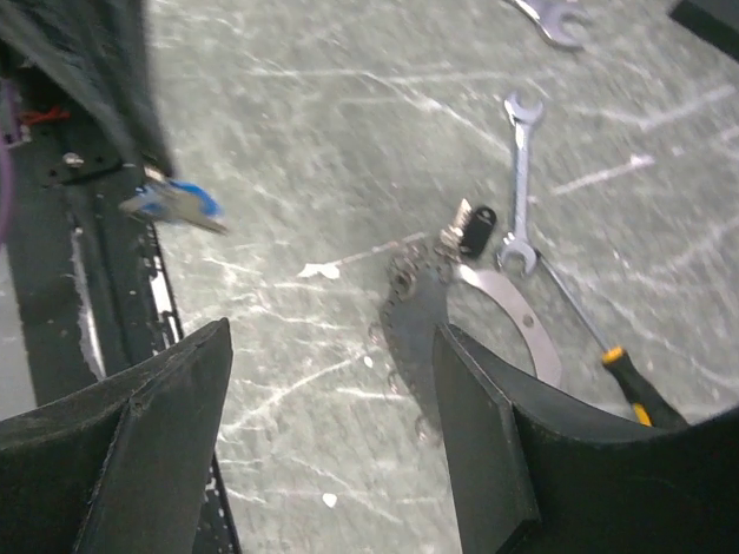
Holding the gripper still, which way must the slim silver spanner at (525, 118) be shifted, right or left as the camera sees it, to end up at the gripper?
left
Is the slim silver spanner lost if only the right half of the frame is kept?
no
